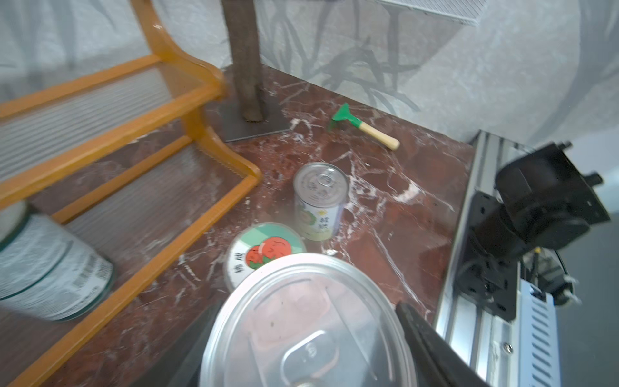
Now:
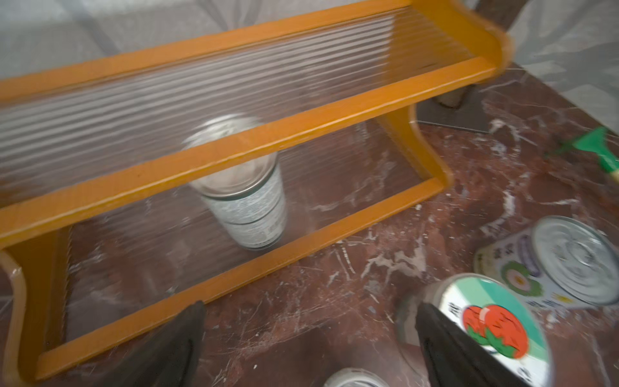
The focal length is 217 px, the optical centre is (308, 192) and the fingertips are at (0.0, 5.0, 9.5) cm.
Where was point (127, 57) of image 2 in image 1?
out of view
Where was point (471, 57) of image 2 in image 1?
[205, 84]
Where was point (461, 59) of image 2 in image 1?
[198, 87]
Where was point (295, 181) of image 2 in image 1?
[128, 232]
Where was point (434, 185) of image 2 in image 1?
[249, 180]
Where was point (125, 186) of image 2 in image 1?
out of view
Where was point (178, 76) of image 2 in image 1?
out of view
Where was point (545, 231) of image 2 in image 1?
[303, 177]
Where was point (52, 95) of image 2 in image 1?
out of view
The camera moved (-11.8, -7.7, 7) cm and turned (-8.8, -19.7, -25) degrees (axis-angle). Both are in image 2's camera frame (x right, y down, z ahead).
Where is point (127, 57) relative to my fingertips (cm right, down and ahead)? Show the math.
Match in image 1: out of view, so can't triangulate
Estimated depth ≈ 19.0 cm
Right of the camera ≈ -15.8 cm
Down from the camera ≈ -11.1 cm
From the fingertips = (right, down, depth) − fingertips = (-15.8, -11.1, 19.0) − (0.0, 5.0, 9.5) = (-15.8, -16.1, 9.5) cm
Would closing now pinch that exact spot? no
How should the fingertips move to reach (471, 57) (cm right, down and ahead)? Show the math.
Match in image 1: (205, 84)
Lens distortion: small
With the camera's turn undone = (205, 84) rotated by (8.8, 19.7, 25) degrees = (341, 28)
Disparity in x = 341 − 471 = -130 px
Pixels from centre = 341 − 308 = 33 px
Depth = (focal length × move right − pixels from centre × move ahead) / disparity = (217 × (-11.8) − 33 × 7) / (-130) = (-2560.6 − 231) / (-130) = -2791.6 / (-130) = 21.5 cm
Right of the camera ≈ 16.2 cm
Down from the camera ≈ -12.6 cm
From the fingertips = (right, down, depth) − fingertips = (16.2, -12.6, 21.5) − (0.0, 5.0, 9.5) = (16.2, -17.6, 12.0) cm
Would closing now pinch that exact spot? no
